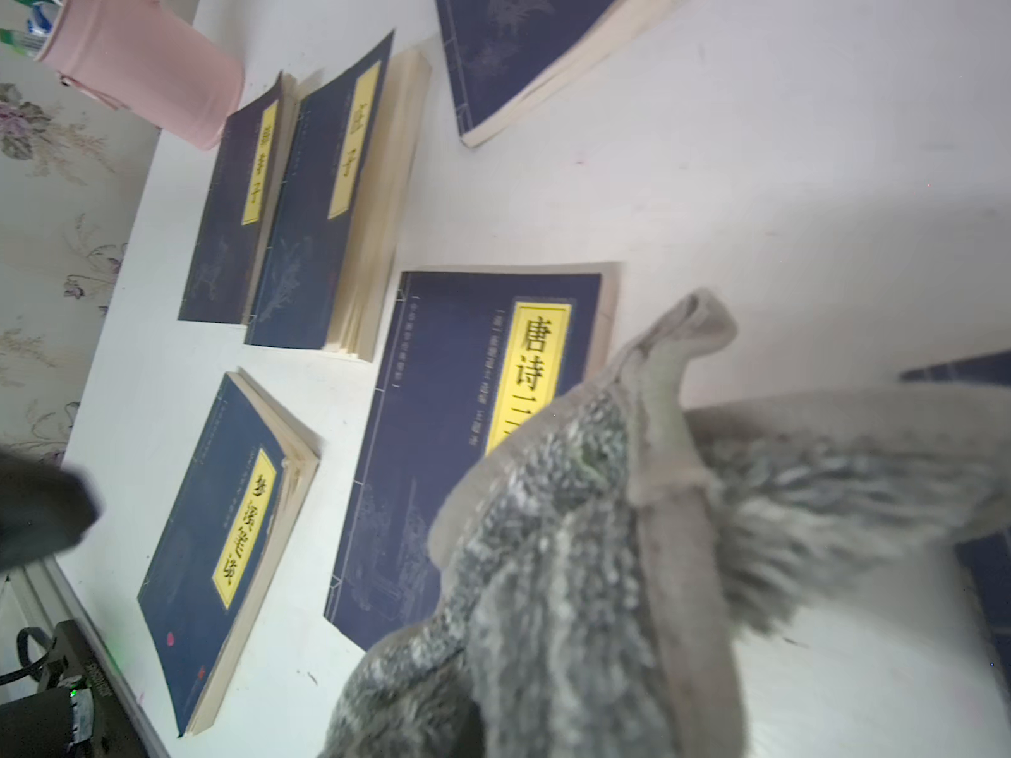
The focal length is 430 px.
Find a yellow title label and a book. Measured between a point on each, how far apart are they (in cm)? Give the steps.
Yellow title label: at (241, 541), depth: about 27.7 cm
Book: at (249, 475), depth: about 28.4 cm
Offset in the image plane: about 3.8 cm
Depth offset = 28.4 - 27.7 = 0.7 cm
Distance = sqrt(offset in the image plane^2 + depth offset^2) = sqrt(3.8^2 + 0.7^2) = 3.9 cm
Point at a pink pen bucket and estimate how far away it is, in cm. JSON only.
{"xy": [122, 48], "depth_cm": 34.1}
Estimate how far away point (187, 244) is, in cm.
40.9
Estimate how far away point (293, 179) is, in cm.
31.1
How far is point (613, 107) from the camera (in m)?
0.20
